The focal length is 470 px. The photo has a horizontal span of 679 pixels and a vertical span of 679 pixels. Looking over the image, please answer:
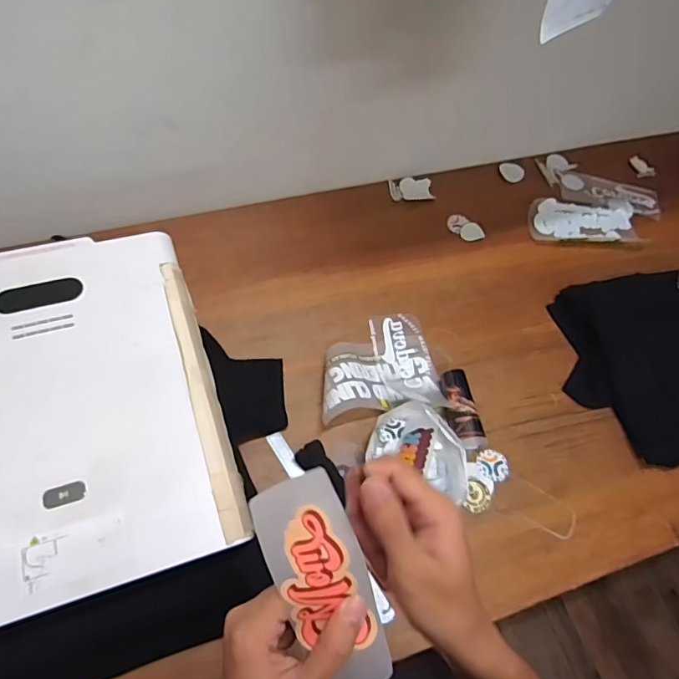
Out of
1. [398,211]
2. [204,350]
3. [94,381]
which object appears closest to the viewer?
[94,381]

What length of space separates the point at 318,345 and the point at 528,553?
1.631ft

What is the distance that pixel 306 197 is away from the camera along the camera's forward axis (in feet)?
3.889

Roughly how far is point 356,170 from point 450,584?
1061 mm

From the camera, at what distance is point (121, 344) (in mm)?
667

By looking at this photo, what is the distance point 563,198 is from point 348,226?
21.68 inches

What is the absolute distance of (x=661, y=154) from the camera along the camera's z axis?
131.5 cm

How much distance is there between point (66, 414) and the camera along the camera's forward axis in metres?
0.594

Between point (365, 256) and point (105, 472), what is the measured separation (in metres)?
0.676

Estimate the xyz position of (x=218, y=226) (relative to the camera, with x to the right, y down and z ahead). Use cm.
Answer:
(-27.6, -25.6, 106.8)

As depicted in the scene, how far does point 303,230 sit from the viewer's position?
1.045 metres

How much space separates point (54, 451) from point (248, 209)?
0.729 meters

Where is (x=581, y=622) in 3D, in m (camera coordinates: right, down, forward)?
(0.747, 0.881, 1.496)

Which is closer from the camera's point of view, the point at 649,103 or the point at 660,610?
the point at 649,103

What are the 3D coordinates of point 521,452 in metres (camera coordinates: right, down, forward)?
(0.319, 0.201, 0.858)

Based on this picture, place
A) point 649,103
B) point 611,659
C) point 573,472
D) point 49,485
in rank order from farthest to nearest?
1. point 611,659
2. point 649,103
3. point 573,472
4. point 49,485

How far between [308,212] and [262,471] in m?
0.614

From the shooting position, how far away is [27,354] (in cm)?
62.3

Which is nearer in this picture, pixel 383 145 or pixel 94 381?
pixel 94 381

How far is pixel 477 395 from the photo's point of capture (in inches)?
35.86

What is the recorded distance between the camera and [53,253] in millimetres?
713

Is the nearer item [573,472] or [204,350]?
[204,350]

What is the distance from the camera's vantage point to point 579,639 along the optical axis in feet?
4.814
